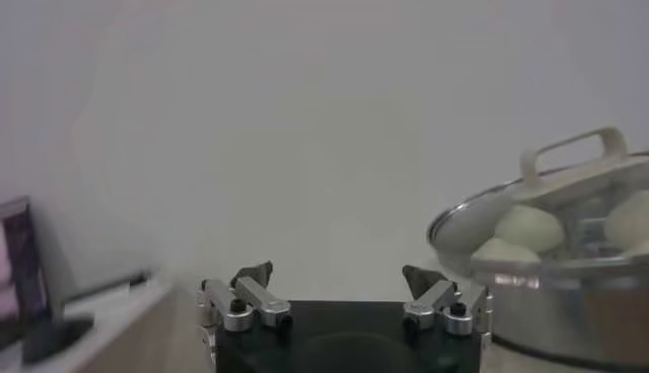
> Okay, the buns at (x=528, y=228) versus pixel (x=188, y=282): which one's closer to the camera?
buns at (x=528, y=228)
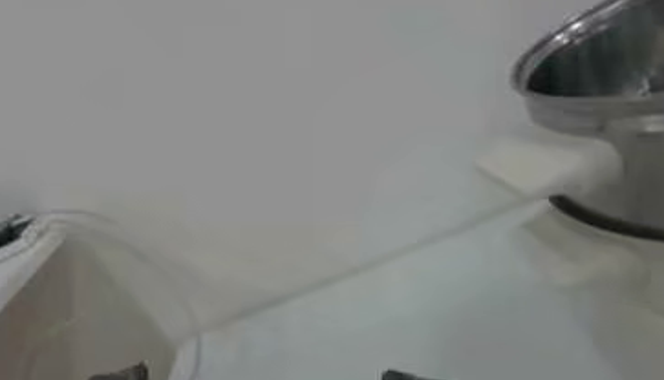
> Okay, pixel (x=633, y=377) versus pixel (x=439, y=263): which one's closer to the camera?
pixel (x=633, y=377)
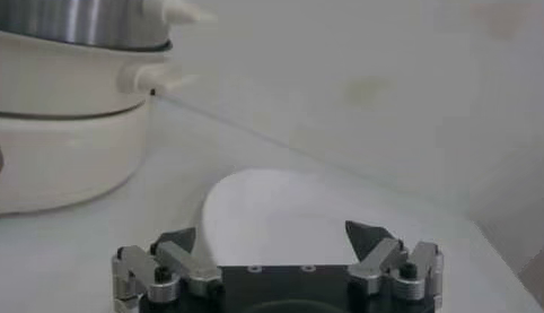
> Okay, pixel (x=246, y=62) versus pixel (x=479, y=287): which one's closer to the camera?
pixel (x=479, y=287)
